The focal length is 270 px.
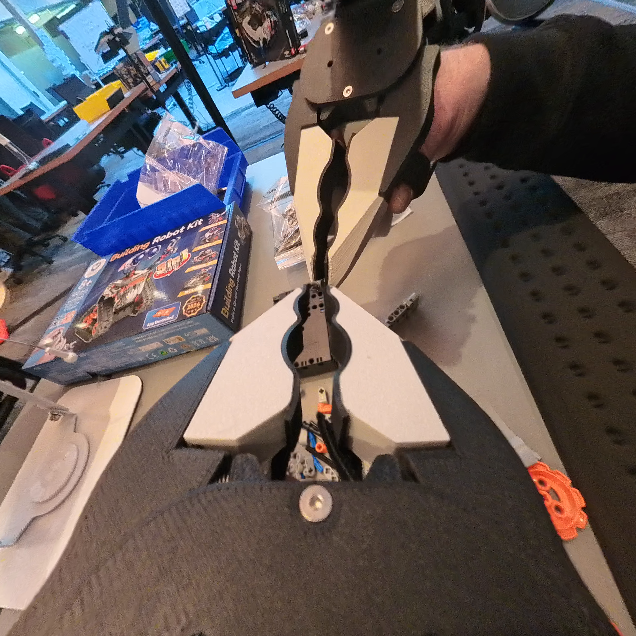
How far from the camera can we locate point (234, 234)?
0.40 m

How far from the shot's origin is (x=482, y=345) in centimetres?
23.6

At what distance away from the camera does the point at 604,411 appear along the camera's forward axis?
16.9 centimetres

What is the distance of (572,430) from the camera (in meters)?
0.17

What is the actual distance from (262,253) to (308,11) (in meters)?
2.19

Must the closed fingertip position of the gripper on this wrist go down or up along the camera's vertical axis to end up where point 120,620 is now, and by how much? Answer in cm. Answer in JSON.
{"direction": "down", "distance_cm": 5.8}

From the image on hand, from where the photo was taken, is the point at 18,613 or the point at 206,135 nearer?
the point at 18,613

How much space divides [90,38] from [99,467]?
6490mm

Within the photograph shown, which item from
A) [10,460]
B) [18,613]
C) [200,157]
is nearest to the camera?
[18,613]

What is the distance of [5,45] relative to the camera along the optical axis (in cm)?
445.6

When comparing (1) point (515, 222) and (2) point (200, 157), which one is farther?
(2) point (200, 157)

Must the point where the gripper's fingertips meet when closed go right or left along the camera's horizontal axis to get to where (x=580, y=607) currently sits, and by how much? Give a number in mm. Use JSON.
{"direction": "right", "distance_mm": 40}

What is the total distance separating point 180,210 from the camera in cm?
43.9

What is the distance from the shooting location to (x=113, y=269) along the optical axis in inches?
17.62

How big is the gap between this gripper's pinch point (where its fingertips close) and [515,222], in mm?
244

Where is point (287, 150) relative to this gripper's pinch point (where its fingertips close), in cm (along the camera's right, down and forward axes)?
(-2.1, -9.5, 2.4)

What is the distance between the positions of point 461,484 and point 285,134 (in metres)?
0.20

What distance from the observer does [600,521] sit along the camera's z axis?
0.503ft

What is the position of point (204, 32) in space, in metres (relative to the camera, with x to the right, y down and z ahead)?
(-1.684, -4.230, 3.950)

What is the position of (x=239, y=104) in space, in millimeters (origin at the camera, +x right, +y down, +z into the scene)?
(-1057, -2897, 3616)

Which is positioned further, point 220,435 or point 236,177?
point 236,177

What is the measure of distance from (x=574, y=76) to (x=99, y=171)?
3.21 metres

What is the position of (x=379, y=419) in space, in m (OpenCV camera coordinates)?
(0.016, 0.026, 0.068)

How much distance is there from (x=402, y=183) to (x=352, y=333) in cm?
11.2

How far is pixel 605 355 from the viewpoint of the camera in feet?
0.60

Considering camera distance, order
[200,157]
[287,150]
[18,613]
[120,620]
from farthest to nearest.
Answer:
[200,157], [18,613], [287,150], [120,620]

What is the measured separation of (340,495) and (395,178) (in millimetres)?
147
